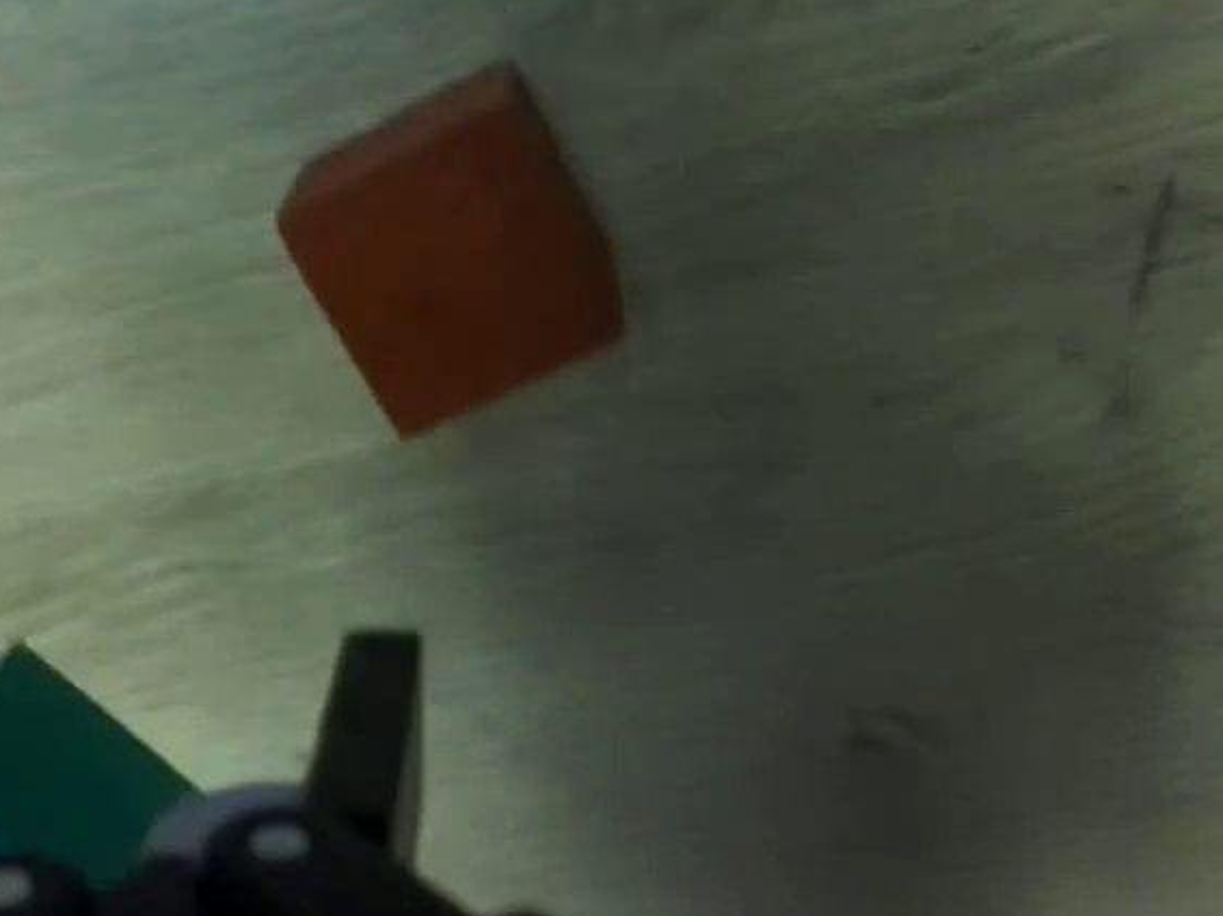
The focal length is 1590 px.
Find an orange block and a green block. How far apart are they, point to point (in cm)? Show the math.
Orange block: pixel (441, 227), depth ≈ 22.8 cm
Green block: pixel (29, 778), depth ≈ 28.4 cm
Gap across the image ≈ 11.6 cm
Depth gap = 28.4 − 22.8 = 5.6 cm
Distance = √(gap across the image² + depth gap²) = √(11.6² + 5.6²) = 12.9 cm
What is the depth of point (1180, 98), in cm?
25.7
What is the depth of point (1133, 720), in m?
0.31
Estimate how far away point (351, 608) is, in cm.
29.9
